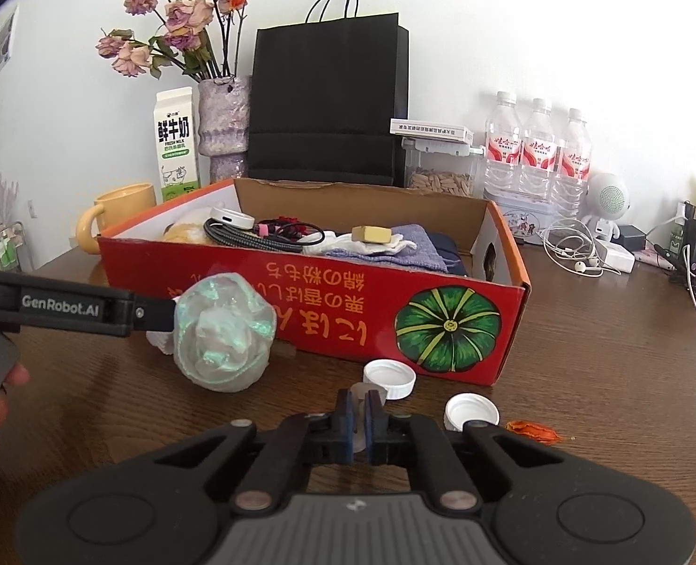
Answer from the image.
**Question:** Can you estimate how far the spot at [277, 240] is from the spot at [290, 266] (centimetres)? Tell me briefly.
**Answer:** Straight line: 12.1 centimeters.

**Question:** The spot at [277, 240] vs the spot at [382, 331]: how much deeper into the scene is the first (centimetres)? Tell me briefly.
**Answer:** Roughly 10.9 centimeters.

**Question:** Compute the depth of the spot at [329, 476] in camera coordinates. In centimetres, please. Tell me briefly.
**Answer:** The spot at [329, 476] sits about 14.5 centimeters away.

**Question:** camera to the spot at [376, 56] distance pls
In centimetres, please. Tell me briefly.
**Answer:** That's 43.7 centimeters.

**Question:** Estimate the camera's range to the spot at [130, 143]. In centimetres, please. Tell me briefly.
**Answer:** It's about 76.2 centimeters away.

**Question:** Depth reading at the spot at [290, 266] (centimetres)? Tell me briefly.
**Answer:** It's roughly 19.8 centimeters from the lens.

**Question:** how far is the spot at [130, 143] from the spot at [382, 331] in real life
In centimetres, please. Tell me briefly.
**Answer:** Straight line: 93.1 centimeters.

